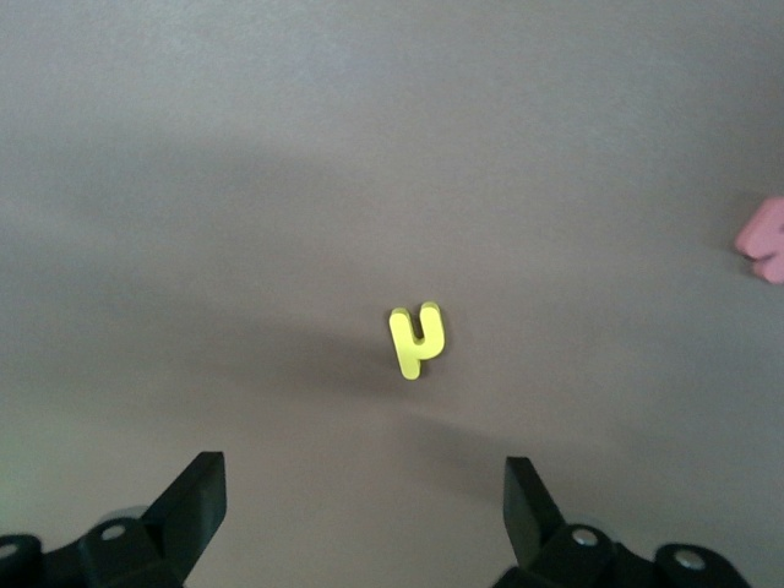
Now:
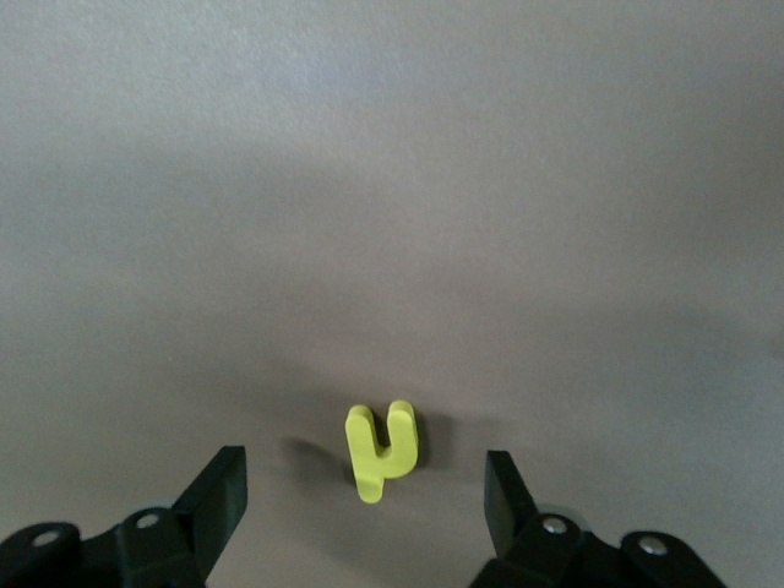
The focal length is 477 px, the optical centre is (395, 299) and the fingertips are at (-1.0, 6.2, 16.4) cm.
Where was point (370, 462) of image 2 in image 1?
[409, 347]
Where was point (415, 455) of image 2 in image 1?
[443, 340]
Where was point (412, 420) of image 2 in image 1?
[439, 315]
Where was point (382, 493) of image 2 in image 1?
[419, 371]
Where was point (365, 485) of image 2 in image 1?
[406, 366]
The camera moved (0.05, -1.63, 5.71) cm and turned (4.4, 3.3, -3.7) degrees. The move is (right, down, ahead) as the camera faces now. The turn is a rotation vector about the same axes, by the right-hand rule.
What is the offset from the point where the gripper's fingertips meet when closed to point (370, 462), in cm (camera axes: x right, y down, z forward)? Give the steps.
In image 1: (409, 347)
Lens distortion: small
With the camera's turn undone = (409, 347) rotated by (-4.4, -3.3, 3.7) degrees = (377, 384)
Parallax in y = 384 - 462 = -78 px
Pixels from centre = 384 - 299 = 85 px
Depth = (focal length * move down - pixels from centre * move ahead) / parallax = (477 * (-1.63) - 85 * 5.71) / (-78) = (-777.51 - 485.35) / (-78) = -1262.86 / (-78) = 16.2 cm
Right of the camera = (x - centre x) * depth / focal length = (370 - 395) * 16.2 / 477 = -0.8 cm
Down from the camera = (y - centre y) * depth / focal length = (462 - 299) * 16.2 / 477 = 5.5 cm
Offset = (right, down, depth) - fingertips = (-0.8, 5.5, 16.2) - (-1.0, 6.2, 16.4) = (0.2, -0.7, -0.2) cm
Would the fingertips close on that exact spot? yes
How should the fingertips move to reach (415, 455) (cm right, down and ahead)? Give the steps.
In image 1: (443, 340)
Lens distortion: small
With the camera's turn undone = (443, 340) rotated by (-4.4, -3.3, 3.7) degrees = (412, 379)
Parallax in y = 379 - 455 = -76 px
Pixels from centre = 379 - 299 = 80 px
Depth = (focal length * move down - pixels from centre * move ahead) / parallax = (477 * (-1.63) - 80 * 5.71) / (-76) = (-777.51 - 456.8) / (-76) = -1234.31 / (-76) = 16.2 cm
Right of the camera = (x - centre x) * depth / focal length = (415 - 395) * 16.2 / 477 = 0.7 cm
Down from the camera = (y - centre y) * depth / focal length = (455 - 299) * 16.2 / 477 = 5.3 cm
Offset = (right, down, depth) - fingertips = (0.7, 5.3, 16.2) - (-1.0, 6.2, 16.4) = (1.7, -0.9, -0.2) cm
Would the fingertips close on that exact spot? yes
